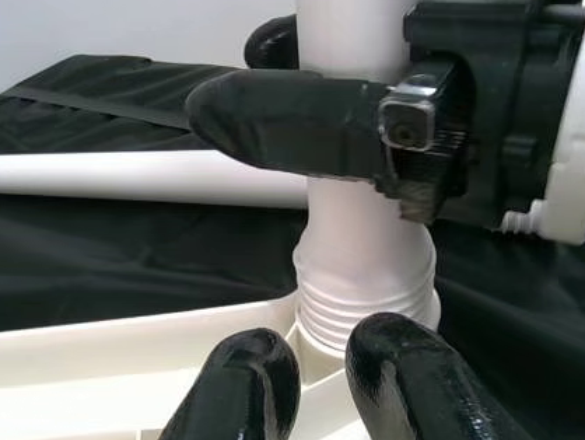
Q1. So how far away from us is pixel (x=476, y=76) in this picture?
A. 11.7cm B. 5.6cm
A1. A.

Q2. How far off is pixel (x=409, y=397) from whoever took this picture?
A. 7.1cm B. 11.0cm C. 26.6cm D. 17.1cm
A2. A.

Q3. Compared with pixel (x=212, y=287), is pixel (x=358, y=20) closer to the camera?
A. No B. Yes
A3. B.

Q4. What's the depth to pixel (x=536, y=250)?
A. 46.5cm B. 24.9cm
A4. B.

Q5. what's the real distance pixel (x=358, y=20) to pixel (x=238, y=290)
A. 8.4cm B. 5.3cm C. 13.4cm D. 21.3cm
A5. C.

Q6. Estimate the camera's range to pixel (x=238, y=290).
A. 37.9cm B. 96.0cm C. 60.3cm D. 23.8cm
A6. D.

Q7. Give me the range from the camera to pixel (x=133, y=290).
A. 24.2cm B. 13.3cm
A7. A.

